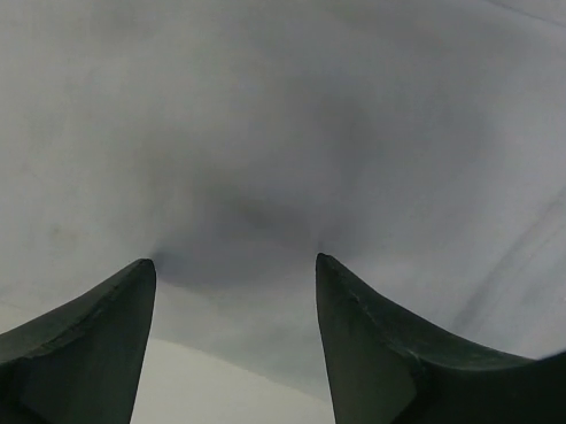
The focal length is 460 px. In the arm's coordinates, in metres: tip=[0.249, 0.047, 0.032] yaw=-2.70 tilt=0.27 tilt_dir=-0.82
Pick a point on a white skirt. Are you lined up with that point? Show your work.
White skirt: pixel (248, 67)
Spot straight below the gripper: (236, 252)
Error right in the image ~ 0.005 m
Error up in the image ~ 0.064 m
Image right, in the arm's axes = (cos(yaw), sin(yaw)) = (cos(-2.70), sin(-2.70)) = (-0.904, -0.427)
Image up, in the arm's axes = (-sin(yaw), cos(yaw)) = (0.427, -0.904)
Move = error right * image right + error up * image up = 0.005 * (-0.904, -0.427) + 0.064 * (0.427, -0.904) = (0.023, -0.060) m
Goal = tip + move = (0.249, 0.047) + (0.023, -0.060) = (0.272, -0.013) m
Distance to move = sqrt(0.023**2 + (-0.060)**2) = 0.064 m
Lined up (within 0.02 m)? 0.064 >= 0.02, so no
